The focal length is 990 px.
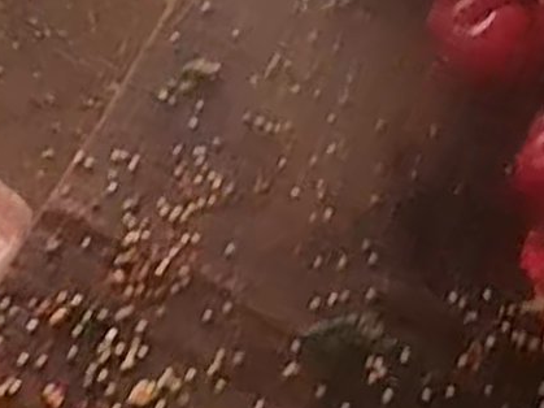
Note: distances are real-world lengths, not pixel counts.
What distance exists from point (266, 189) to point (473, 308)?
0.149m

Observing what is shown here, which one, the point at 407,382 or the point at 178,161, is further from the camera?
the point at 178,161

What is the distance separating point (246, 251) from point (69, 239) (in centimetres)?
10.8

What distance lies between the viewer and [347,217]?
612 mm

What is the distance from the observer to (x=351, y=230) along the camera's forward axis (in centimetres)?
60.8

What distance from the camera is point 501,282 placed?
58.8cm

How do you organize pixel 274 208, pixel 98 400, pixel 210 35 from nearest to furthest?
pixel 98 400
pixel 274 208
pixel 210 35

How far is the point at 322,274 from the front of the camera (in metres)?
0.593

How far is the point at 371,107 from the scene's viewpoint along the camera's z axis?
65.3 cm

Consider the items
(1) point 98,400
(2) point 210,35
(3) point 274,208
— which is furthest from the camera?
(2) point 210,35

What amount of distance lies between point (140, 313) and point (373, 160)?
0.581 ft

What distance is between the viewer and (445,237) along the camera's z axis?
60.5cm

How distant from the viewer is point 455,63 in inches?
23.92

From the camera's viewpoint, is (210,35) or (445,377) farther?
(210,35)

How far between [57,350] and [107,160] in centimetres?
12.8

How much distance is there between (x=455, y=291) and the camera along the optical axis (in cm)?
58.7

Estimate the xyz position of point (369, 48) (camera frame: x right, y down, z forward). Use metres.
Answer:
(0.067, -0.106, 0.677)

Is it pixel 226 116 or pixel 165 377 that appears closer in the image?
pixel 165 377

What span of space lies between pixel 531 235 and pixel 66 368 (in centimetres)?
29.0

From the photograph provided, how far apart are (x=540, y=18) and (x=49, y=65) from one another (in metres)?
0.690

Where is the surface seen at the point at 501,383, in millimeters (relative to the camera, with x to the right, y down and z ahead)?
(133, 104, 560)

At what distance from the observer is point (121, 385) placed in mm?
562

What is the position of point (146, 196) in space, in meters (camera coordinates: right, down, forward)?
(-0.078, -0.004, 0.621)
